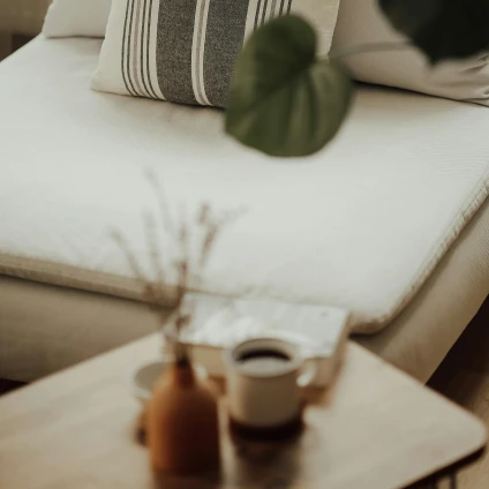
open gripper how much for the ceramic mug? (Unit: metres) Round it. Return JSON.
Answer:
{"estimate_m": 0.1}
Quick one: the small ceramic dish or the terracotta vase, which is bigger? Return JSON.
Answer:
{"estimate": "terracotta vase"}
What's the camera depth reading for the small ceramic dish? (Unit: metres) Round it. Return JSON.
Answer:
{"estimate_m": 2.1}
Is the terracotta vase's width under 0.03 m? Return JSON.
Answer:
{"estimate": false}
